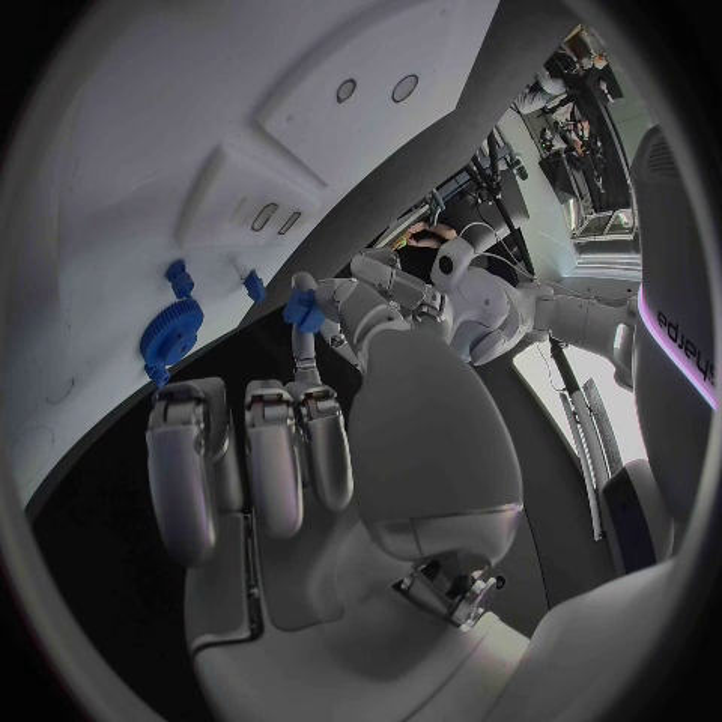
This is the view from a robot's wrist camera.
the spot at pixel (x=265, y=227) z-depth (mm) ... 135
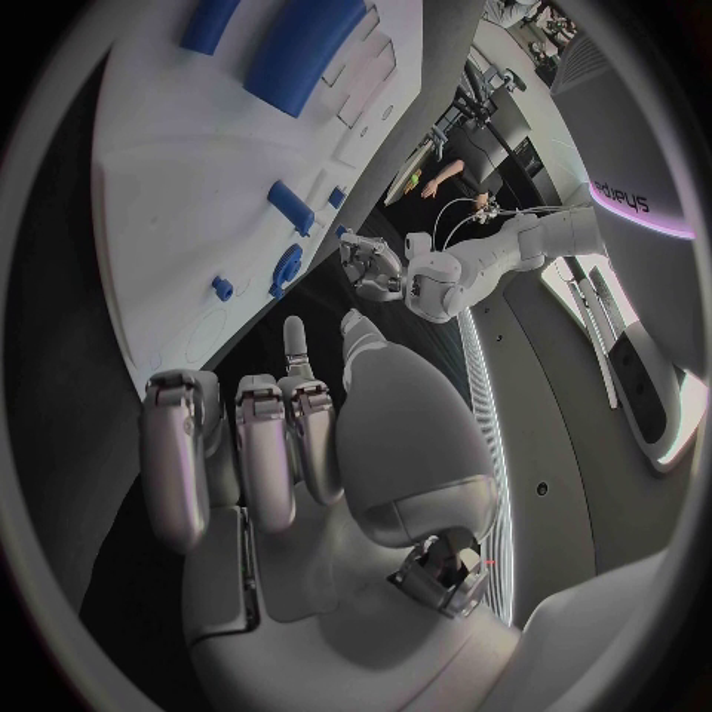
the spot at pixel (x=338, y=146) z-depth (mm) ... 184
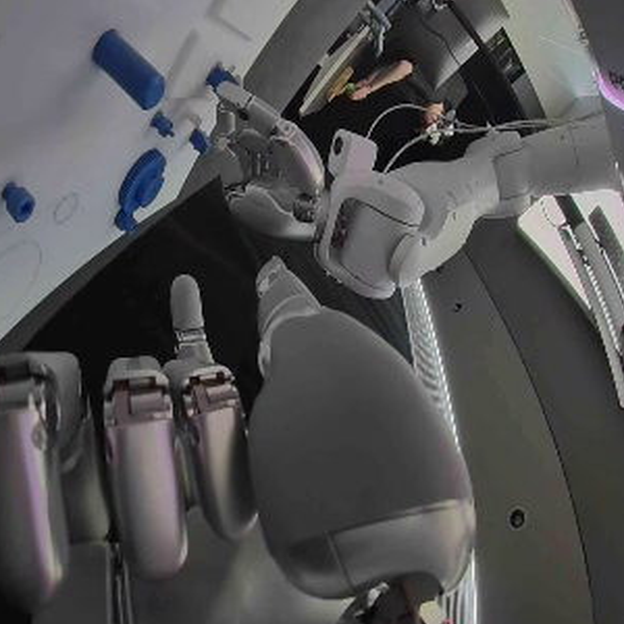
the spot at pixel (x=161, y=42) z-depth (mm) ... 139
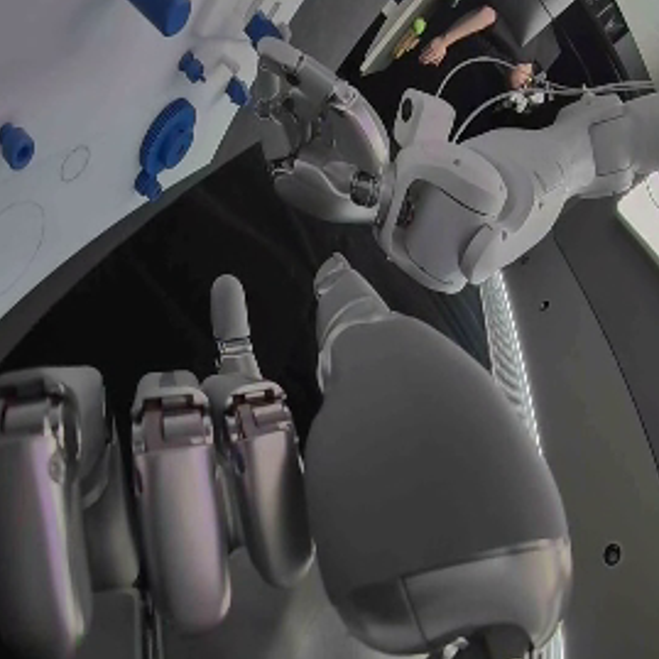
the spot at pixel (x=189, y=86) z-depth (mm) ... 236
